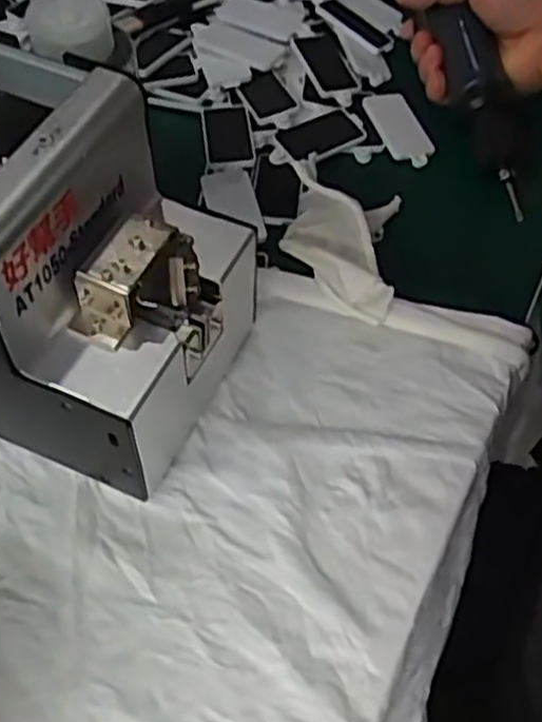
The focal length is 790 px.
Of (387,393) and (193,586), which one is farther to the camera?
(387,393)

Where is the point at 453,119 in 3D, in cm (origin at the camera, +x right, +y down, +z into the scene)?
(12.3, -16.2, 53.6)

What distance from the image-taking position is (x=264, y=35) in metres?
0.587

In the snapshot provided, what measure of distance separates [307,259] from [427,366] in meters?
0.090

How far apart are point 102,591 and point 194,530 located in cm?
5.1

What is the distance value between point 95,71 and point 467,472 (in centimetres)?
26.3

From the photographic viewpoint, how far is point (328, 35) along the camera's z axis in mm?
589

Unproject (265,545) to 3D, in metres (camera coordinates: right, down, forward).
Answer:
(-0.003, 0.089, 0.377)

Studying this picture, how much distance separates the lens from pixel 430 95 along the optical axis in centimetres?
56.1

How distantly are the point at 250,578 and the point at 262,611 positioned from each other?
0.017 meters

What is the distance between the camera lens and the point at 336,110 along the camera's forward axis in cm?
55.6

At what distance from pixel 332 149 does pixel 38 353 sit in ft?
0.896

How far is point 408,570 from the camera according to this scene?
37.3cm

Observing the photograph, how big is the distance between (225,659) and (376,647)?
69 millimetres

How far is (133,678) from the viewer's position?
343 mm

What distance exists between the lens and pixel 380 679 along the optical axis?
34.5 cm

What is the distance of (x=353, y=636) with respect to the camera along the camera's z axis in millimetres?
354

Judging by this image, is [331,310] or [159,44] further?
[159,44]

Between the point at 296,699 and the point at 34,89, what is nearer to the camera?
the point at 296,699

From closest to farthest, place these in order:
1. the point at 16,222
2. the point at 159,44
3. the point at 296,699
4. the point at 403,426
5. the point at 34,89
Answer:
the point at 16,222
the point at 296,699
the point at 34,89
the point at 403,426
the point at 159,44

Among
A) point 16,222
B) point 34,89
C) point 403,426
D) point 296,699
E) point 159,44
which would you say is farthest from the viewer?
point 159,44

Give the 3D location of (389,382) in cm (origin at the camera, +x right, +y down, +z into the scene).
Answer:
(6.6, 1.2, 43.5)

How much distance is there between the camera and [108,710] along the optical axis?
33.2cm
